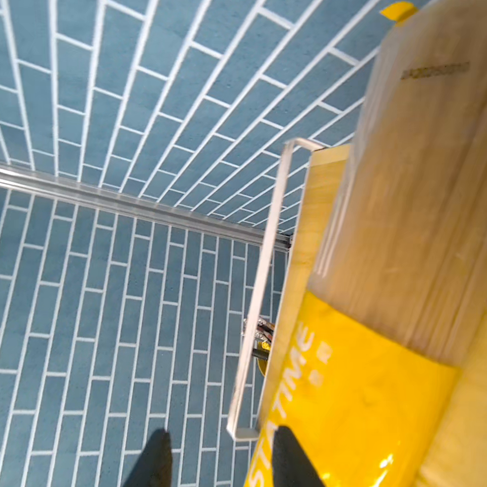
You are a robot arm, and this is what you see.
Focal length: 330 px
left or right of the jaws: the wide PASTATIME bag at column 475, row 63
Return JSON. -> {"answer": "right"}
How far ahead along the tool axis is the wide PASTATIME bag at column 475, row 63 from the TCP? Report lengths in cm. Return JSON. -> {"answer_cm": 9.1}
